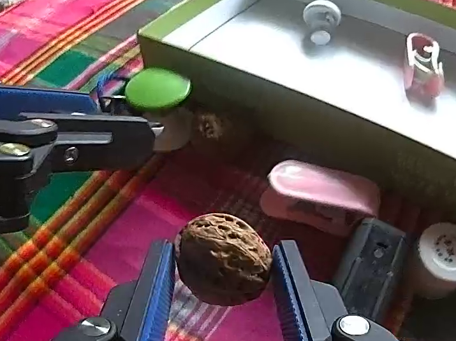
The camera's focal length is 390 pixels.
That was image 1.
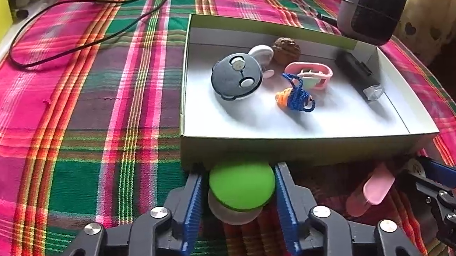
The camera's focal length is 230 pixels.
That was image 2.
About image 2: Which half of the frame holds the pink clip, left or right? right
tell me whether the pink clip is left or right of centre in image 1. right
